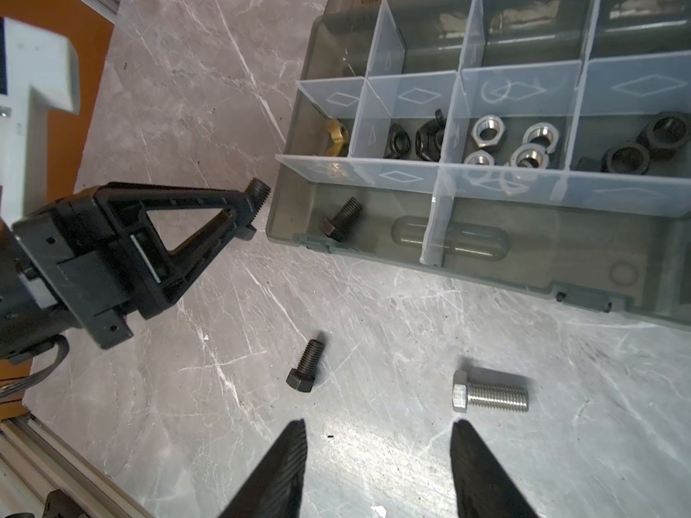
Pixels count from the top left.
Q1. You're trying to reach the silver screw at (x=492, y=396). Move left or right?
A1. Should be right.

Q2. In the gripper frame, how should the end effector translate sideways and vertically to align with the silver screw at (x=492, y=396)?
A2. The in-plane displacement from the gripper axis to the silver screw at (x=492, y=396) amounts to 0.08 m right and 0.08 m down.

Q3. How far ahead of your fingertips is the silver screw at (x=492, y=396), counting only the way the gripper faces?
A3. 0.09 m forward.

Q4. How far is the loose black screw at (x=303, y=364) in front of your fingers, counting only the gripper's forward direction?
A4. Approximately 0.14 m.

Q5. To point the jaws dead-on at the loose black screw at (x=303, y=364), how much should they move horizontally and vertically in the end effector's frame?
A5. Move the gripper 0.06 m left and 0.11 m down.

